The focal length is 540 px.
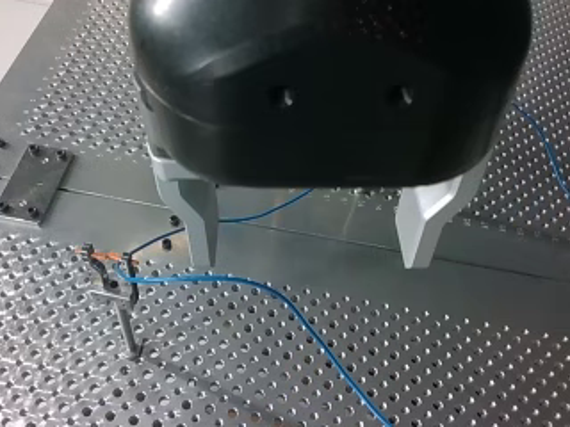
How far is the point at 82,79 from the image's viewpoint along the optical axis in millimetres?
675

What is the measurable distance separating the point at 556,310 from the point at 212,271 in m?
0.353

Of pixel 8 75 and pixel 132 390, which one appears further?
pixel 8 75

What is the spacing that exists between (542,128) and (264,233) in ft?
1.339

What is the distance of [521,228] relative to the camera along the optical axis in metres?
0.619

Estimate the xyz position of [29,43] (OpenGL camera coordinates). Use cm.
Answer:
(-33.1, 22.0, -70.1)

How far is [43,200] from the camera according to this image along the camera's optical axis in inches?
22.04

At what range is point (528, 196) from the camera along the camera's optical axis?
64.8 centimetres

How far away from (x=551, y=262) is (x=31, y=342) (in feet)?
1.747

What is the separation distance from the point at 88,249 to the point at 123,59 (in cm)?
42.4

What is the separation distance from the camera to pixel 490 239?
1.985 ft

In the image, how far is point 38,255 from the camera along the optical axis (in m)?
0.526

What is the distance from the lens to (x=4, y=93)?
647 millimetres

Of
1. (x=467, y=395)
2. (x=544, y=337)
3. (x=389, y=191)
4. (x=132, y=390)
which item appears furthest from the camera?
(x=389, y=191)

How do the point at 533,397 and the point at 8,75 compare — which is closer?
the point at 533,397

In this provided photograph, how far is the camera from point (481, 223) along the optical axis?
2.025ft

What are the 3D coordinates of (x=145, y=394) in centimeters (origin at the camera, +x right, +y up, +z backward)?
(-12.1, -15.6, -46.1)

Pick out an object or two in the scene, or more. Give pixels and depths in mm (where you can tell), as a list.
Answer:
- thin blue cable (246, 281)
- slim metal post (127, 321): 434 mm
